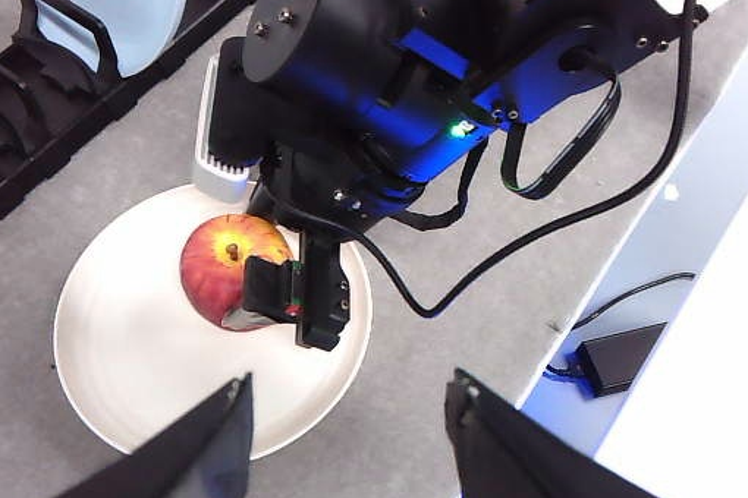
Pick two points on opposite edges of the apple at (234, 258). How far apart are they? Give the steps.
Physical span ~ 6.0 cm
Edge pixels: (206, 319), (254, 216)
Span in the image = sqrt((254 - 206)**2 + (319 - 216)**2) = 114 px
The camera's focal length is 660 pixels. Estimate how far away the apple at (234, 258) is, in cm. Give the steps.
Distance from the camera = focal length * physical span / span in the image = 660 * 6.0 / 114 = 34.7 cm
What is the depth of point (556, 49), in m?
0.237
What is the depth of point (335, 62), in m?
0.239
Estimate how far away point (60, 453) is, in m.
0.412
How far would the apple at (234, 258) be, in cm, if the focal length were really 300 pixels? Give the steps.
Distance from the camera = focal length * physical span / span in the image = 300 * 6.0 / 114 = 15.8 cm
